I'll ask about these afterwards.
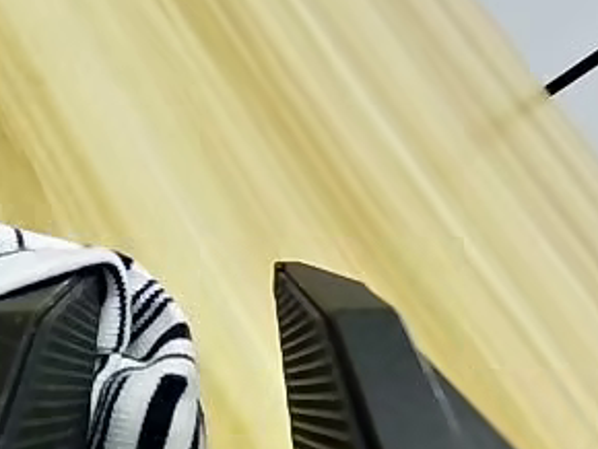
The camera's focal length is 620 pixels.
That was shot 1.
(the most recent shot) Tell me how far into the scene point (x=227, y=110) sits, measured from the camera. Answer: about 10 inches
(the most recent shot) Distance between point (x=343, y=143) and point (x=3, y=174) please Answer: about 8 inches
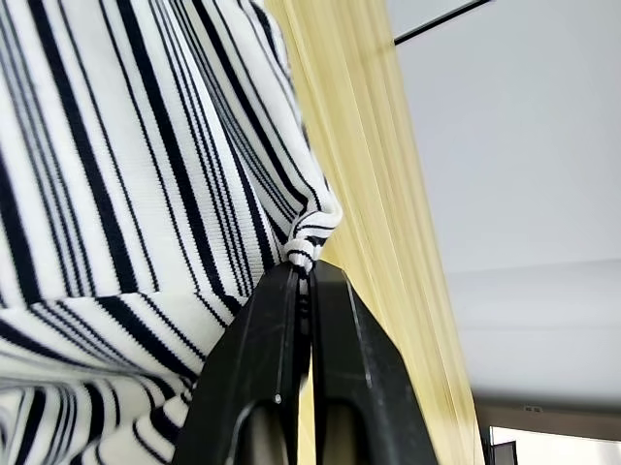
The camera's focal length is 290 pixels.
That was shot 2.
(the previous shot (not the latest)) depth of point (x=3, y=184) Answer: about 6 inches
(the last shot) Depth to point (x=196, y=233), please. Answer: about 4 inches
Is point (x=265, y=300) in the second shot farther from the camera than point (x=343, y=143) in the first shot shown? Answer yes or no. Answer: no
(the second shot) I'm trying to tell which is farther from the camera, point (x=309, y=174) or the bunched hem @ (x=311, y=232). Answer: point (x=309, y=174)
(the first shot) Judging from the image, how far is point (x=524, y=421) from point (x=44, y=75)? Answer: about 10 inches
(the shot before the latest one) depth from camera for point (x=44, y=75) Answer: about 8 inches
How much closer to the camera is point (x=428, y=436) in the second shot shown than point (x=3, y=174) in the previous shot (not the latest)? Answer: 4 inches
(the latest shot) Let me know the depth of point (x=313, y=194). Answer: about 4 inches
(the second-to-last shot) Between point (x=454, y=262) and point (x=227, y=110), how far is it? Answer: about 6 inches
